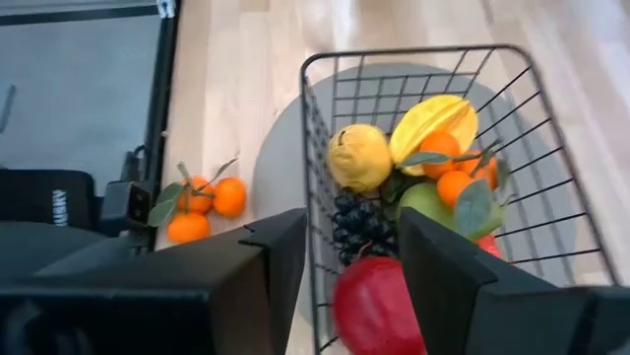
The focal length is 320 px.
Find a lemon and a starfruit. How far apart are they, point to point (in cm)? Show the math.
Lemon: at (359, 156), depth ≈ 31.3 cm
Starfruit: at (432, 124), depth ≈ 31.3 cm
Offset across the image ≈ 7.9 cm
Depth offset = 31.3 − 31.3 = 0.0 cm
Total distance = √(offset across the image² + depth offset²) = √(7.9² + 0.0²) = 7.9 cm
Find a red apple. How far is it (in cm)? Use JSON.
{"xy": [379, 306], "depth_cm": 20.6}
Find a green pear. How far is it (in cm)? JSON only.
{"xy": [432, 205], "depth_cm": 29.1}
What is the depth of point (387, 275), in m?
0.215
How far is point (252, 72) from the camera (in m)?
0.448
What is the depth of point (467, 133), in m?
0.321
